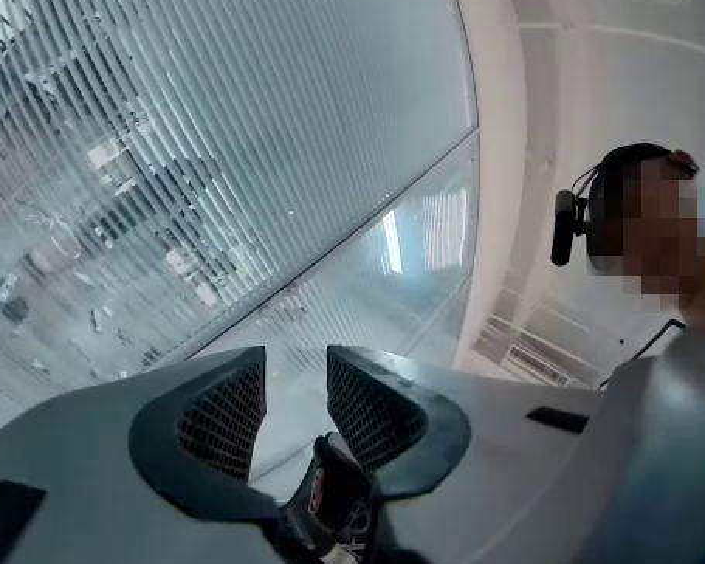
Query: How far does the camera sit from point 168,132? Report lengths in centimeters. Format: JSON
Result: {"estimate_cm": 26}
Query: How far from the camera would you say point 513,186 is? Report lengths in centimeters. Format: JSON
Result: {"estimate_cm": 169}
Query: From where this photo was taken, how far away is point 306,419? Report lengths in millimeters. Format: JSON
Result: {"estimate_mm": 1066}
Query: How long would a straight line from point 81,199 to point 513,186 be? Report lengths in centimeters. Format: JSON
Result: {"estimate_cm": 237}
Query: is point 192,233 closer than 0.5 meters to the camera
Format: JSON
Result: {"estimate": true}
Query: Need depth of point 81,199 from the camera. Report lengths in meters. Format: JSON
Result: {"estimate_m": 0.21}
